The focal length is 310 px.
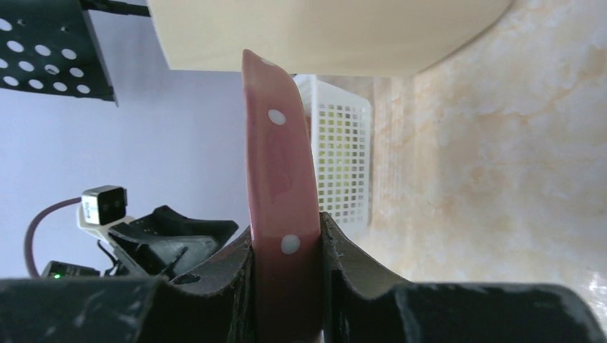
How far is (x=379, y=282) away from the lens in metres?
0.069

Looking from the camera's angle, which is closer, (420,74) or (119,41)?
(420,74)

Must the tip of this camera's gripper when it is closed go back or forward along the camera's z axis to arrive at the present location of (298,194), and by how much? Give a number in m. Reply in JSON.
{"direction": "back", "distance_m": 0.037}

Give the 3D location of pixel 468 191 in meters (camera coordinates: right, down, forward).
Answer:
(0.152, 0.017, 0.283)

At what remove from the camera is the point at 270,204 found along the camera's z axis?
4.19 inches

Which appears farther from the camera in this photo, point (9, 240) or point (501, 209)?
point (9, 240)

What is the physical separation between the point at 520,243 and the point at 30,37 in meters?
0.796

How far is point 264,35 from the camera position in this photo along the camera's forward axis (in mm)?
235

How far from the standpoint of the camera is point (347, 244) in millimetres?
100

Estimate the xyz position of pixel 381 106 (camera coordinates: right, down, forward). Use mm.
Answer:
(109, -94, 433)

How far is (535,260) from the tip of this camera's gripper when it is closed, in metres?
0.193

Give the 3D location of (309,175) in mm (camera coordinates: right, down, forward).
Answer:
(2, 1, 117)

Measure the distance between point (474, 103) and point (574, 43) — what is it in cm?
8.4

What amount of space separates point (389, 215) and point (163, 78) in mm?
665

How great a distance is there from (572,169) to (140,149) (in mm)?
813

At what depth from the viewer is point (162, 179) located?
0.779m

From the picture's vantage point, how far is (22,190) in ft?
2.299

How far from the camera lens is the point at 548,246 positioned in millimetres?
214

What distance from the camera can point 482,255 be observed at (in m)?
0.268

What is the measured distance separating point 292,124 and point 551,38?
214 millimetres

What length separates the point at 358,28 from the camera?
9.33 inches

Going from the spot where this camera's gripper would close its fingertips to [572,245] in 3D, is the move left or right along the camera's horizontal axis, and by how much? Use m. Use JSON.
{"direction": "right", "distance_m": 0.179}

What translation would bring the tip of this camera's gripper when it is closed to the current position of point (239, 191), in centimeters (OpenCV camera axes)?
(-16.8, 2.7, 68.2)

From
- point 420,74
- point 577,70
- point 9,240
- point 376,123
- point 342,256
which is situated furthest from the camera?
point 9,240

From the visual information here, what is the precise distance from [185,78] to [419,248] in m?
0.704

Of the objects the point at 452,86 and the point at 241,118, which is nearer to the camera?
the point at 452,86

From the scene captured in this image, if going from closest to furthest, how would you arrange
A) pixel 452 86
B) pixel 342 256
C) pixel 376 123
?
pixel 342 256 < pixel 452 86 < pixel 376 123
